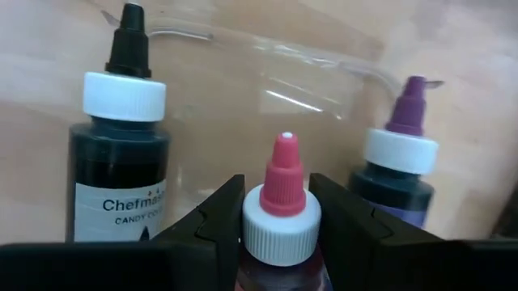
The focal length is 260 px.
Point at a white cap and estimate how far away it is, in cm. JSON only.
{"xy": [121, 97], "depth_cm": 8.9}
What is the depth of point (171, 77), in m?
0.12
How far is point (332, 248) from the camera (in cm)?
8.3
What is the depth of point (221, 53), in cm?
12.0
